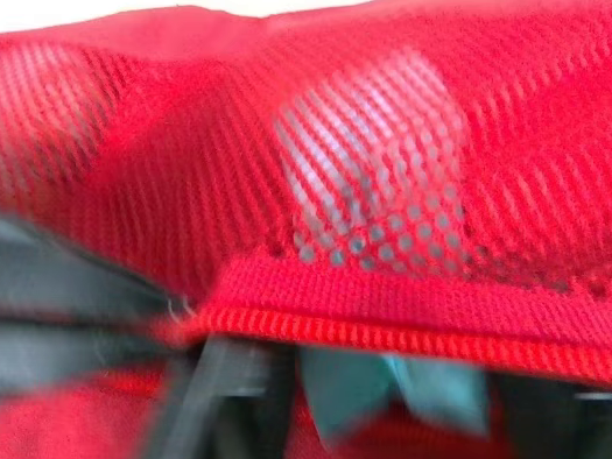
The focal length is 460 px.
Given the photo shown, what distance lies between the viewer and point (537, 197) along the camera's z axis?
0.298 feet

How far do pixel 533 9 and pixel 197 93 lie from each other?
0.320 feet

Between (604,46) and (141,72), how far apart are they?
135 mm

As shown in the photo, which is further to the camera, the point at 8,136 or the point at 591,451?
the point at 8,136

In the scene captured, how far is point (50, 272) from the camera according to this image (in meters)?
0.071

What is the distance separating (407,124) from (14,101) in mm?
115

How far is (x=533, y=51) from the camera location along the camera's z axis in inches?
4.45

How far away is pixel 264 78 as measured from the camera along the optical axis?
4.85 inches

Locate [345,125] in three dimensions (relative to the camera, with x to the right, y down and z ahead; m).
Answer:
(0.010, -0.025, 0.110)

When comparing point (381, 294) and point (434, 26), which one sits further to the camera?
point (434, 26)

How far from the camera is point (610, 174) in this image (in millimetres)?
94

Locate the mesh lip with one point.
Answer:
[426, 336]

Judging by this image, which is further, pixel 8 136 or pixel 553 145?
pixel 8 136

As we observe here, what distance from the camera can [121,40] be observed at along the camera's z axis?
0.160 m

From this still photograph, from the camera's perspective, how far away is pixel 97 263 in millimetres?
71

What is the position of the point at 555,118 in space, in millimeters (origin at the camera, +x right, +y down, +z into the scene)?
(59, -26, 104)

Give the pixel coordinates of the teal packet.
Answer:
(368,393)

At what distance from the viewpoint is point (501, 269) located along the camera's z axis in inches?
3.56

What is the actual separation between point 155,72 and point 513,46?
0.107m
